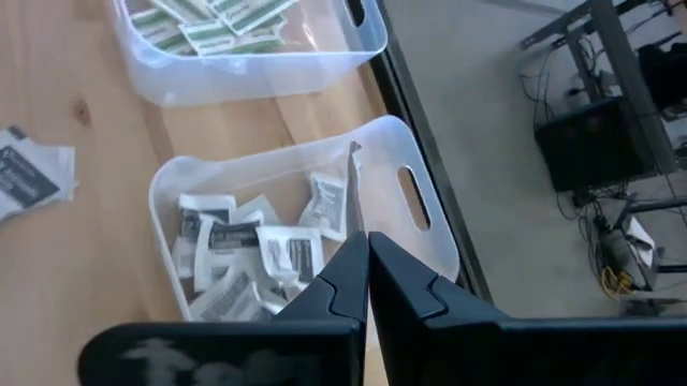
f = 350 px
Prompt: Which of the point at x=106, y=157 and the point at x=594, y=89 is at the front, depth-wise?
Response: The point at x=106, y=157.

Prompt: Which of the point at x=599, y=99 and the point at x=225, y=82 is at the front, depth-wise?
Response: The point at x=225, y=82.

Prompt: Looking at this photo, what's the depth of the point at x=462, y=44?
Response: 2.20 m.

Prompt: Can you tell how far the point at x=486, y=144 is from the camera?
Response: 2.08 m.

Prompt: At what distance from the camera does the point at x=641, y=69 appear?
Response: 2.16 m.

